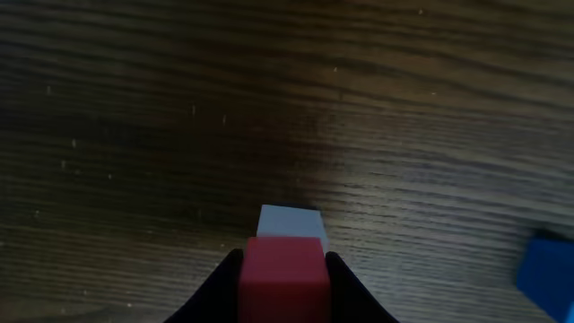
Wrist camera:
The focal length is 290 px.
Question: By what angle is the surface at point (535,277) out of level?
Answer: roughly 90°

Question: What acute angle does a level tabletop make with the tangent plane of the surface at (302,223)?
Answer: roughly 71°

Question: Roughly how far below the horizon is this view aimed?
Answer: roughly 78°

